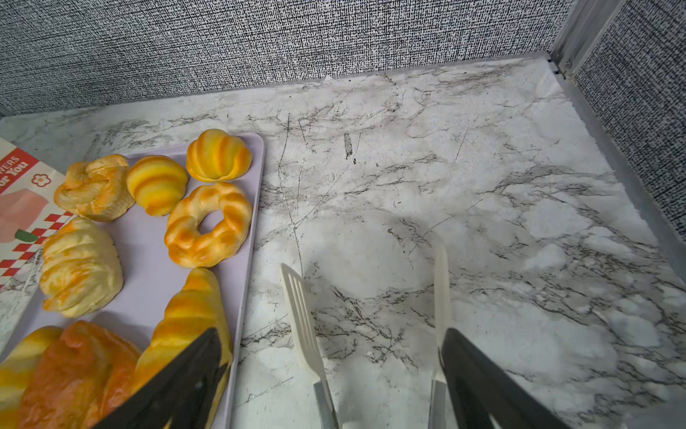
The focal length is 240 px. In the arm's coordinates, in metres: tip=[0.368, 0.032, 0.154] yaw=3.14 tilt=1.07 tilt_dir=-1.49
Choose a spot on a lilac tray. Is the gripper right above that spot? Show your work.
Lilac tray: pixel (148, 260)
Where the gripper would land: (360, 367)
Gap right in the image: about -0.253 m
Gap up in the image: about 0.105 m
Image right, in the arm's axes = (cos(yaw), sin(yaw)) = (cos(3.14), sin(3.14)) = (-1.000, 0.002)
Image up, in the arm's axes = (-sin(yaw), cos(yaw)) = (-0.002, -1.000)
Move = gap right * image right + gap up * image up = -0.253 * (-1.000, 0.002) + 0.105 * (-0.002, -1.000) = (0.253, -0.106) m
Goal = tip + move = (0.368, 0.032) + (0.253, -0.106) = (0.621, -0.074) m
Length of the move = sqrt(0.253^2 + (-0.106)^2) = 0.274 m
Lined up (within 0.02 m)? 0.274 >= 0.02, so no
